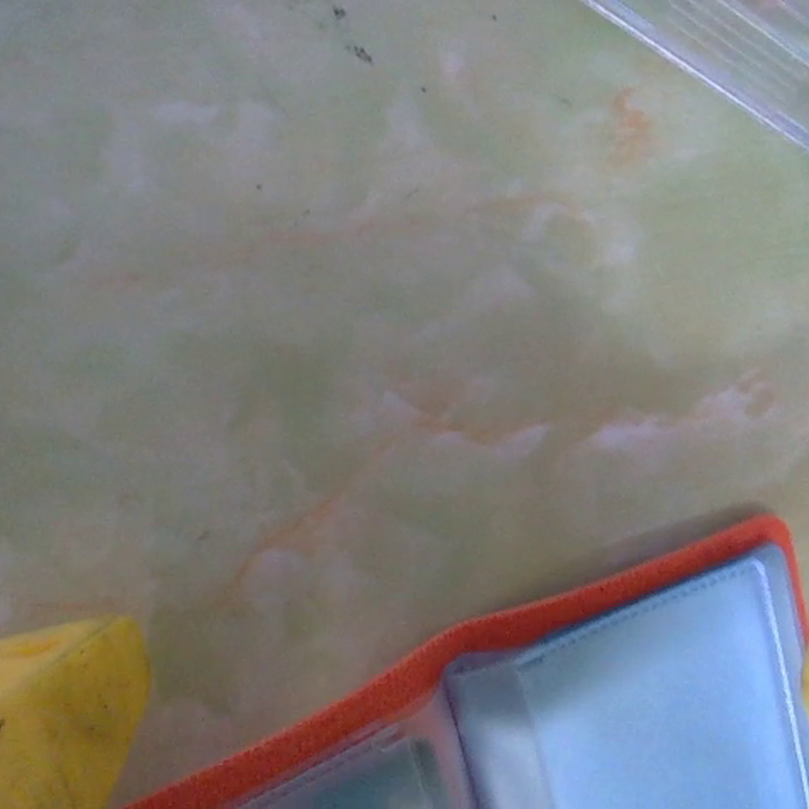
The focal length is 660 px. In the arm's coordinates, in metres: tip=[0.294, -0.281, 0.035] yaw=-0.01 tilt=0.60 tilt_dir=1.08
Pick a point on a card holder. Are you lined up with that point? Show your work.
Card holder: at (651, 710)
Spot straight below the gripper: (435, 575)
Offset right in the image ≈ 0.037 m
Offset up in the image ≈ -0.024 m
Image right, in the arm's axes = (cos(yaw), sin(yaw)) = (cos(-0.01), sin(-0.01)) = (1.000, -0.010)
Image up, in the arm's axes = (-sin(yaw), cos(yaw)) = (0.010, 1.000)
Move = offset right * image right + offset up * image up = 0.037 * (1.000, -0.010) + (-0.024) * (0.010, 1.000) = (0.037, -0.024) m
Goal = tip + move = (0.294, -0.281) + (0.037, -0.024) = (0.331, -0.305) m
Distance to move = sqrt(0.037^2 + (-0.024)^2) = 0.044 m
Lined up (within 0.02 m)? 0.044 >= 0.02, so no
